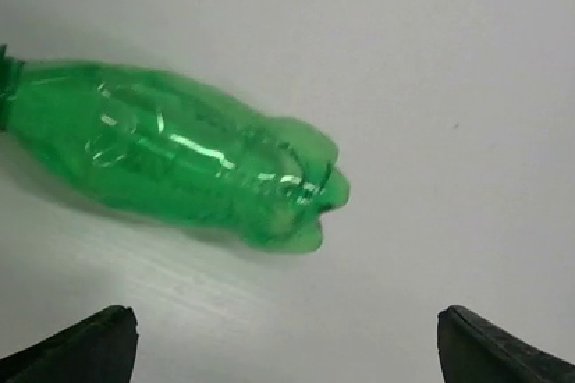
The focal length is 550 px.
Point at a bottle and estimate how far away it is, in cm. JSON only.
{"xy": [156, 145], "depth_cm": 20.3}
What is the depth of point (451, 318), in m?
0.140
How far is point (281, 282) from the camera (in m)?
0.292
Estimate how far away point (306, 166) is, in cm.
23.8
